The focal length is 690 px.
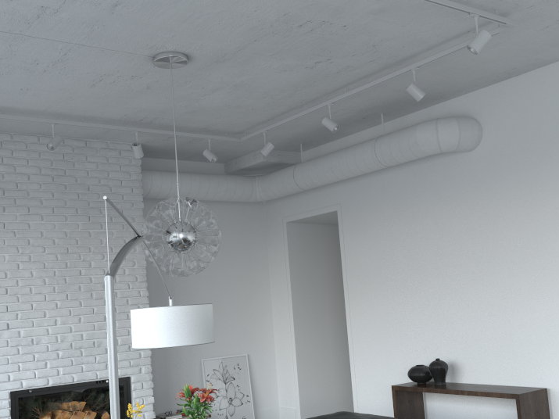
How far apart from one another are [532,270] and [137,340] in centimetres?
367

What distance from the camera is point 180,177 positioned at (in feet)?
25.0

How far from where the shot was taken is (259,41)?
475 centimetres

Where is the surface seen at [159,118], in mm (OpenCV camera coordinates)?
(-1104, -839, 6398)

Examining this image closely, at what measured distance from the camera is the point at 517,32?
4.98m

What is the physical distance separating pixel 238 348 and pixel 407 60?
430 centimetres

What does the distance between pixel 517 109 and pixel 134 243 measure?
4.61 metres

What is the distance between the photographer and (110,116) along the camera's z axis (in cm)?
620

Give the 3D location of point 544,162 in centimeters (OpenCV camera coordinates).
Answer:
(217, -39, 575)

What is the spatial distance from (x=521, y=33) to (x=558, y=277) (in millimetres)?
1973

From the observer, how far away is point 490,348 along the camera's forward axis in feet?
20.0

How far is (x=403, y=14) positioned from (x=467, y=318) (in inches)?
119

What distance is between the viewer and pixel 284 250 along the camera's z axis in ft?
27.9

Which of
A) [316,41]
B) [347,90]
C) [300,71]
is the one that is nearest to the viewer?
[316,41]

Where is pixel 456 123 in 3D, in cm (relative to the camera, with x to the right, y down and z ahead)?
(156, -76, 616)

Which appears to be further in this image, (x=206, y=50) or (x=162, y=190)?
(x=162, y=190)

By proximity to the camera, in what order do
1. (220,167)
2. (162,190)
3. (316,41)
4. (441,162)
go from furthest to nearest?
(220,167) → (162,190) → (441,162) → (316,41)

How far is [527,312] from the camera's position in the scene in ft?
19.1

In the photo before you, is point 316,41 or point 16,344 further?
point 16,344

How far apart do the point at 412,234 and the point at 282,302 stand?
2.26 metres

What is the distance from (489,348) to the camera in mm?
6113

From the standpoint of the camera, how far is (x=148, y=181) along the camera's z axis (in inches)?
290

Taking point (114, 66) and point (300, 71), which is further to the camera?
point (300, 71)
